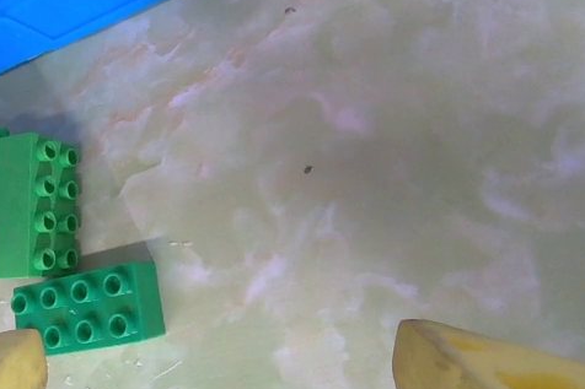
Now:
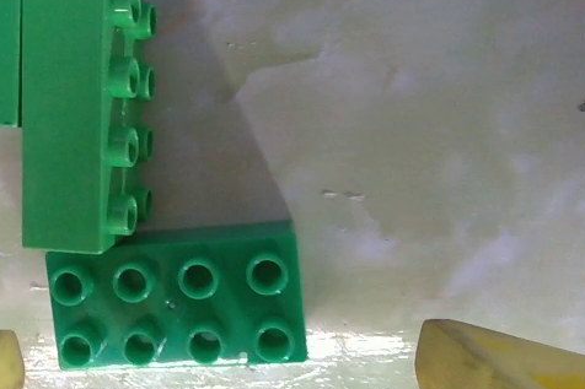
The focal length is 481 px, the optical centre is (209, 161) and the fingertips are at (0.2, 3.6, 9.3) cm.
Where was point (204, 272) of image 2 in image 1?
[84, 287]
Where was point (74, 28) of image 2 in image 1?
[18, 164]
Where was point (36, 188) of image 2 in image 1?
[0, 247]
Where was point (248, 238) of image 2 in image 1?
[112, 267]
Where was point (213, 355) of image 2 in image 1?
[88, 337]
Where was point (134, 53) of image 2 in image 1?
[62, 175]
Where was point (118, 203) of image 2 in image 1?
[40, 251]
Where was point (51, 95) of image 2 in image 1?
[8, 198]
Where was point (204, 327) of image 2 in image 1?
[84, 320]
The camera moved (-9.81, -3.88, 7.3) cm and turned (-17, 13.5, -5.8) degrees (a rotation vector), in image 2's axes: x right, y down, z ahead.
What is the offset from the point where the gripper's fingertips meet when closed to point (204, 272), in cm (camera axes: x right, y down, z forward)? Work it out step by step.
Same point in image 1: (84, 287)
Lens distortion: small
Without the rotation = (84, 287) rotated by (17, -13.5, 5.8) degrees = (-48, 126)
Disparity in x = -48 − 204 = -252 px
Pixels from centre = -48 − 209 = -257 px
Depth = (focal length × move right − pixels from centre × move ahead) ÷ disparity = (481 × (-9.81) − (-257) × 7.3) ÷ (-252) = (-4718.61 − (-1876.1)) ÷ (-252) = -2842.51 ÷ (-252) = 11.3 cm
Right of the camera = (x − centre x) × depth ÷ focal length = (204 − 209) × 11.3 ÷ 481 = -0.1 cm
Down from the camera = (y − centre y) × depth ÷ focal length = (272 − 161) × 11.3 ÷ 481 = 2.6 cm
Offset = (right, down, depth) − fingertips = (-0.1, 2.6, 11.3) − (0.2, 3.6, 9.3) = (-0.3, -1.0, 2.0) cm
Between the fingers? no
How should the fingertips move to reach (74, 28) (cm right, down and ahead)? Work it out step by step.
Same point in image 1: (18, 164)
Lens distortion: small
Without the rotation = (18, 164) rotated by (17, -13.5, 5.8) degrees = (-137, -24)
Disparity in x = -137 − 74 = -211 px
Pixels from centre = -137 − 209 = -346 px
Depth = (focal length × move right − pixels from centre × move ahead) ÷ disparity = (481 × (-9.81) − (-346) × 7.3) ÷ (-211) = (-4718.61 − (-2525.8)) ÷ (-211) = -2192.81 ÷ (-211) = 10.4 cm
Right of the camera = (x − centre x) × depth ÷ focal length = (74 − 209) × 10.4 ÷ 481 = -2.9 cm
Down from the camera = (y − centre y) × depth ÷ focal length = (28 − 161) × 10.4 ÷ 481 = -2.9 cm
Offset = (right, down, depth) − fingertips = (-2.9, -2.9, 10.4) − (0.2, 3.6, 9.3) = (-3.1, -6.5, 1.1) cm
Between the fingers? no
